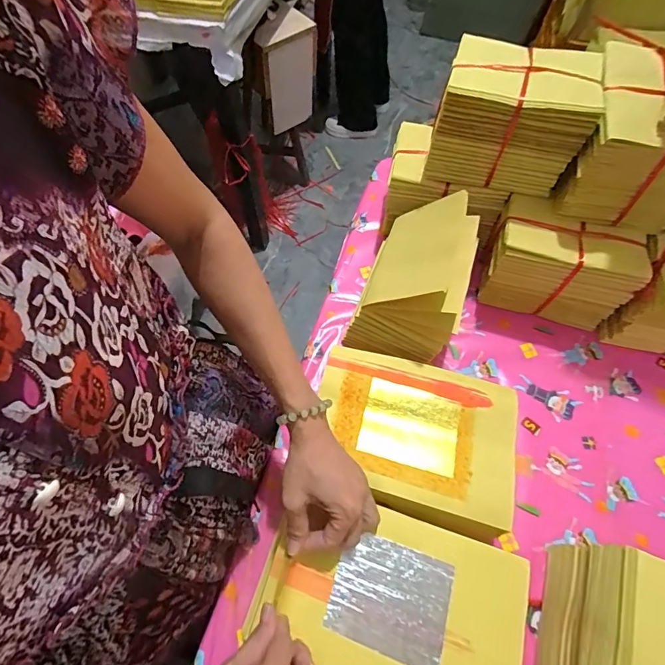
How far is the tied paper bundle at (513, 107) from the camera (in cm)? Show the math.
Endpoints: (441, 96), (595, 128)
Real size ≈ 19.6 cm
Apparent size = √((595 − 441)² + (128 − 96)²) = 157 px
Focal length ≈ 430 px
Distance = focal length × real size / apparent size = 430 × 19.6 / 157 = 53.7 cm
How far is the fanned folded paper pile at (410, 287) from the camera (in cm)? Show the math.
Endpoints: (462, 190), (394, 357)
Real size ≈ 23.8 cm
Apparent size = √((462 − 394)² + (357 − 190)²) = 180 px
Distance = focal length × real size / apparent size = 430 × 23.8 / 180 = 56.9 cm
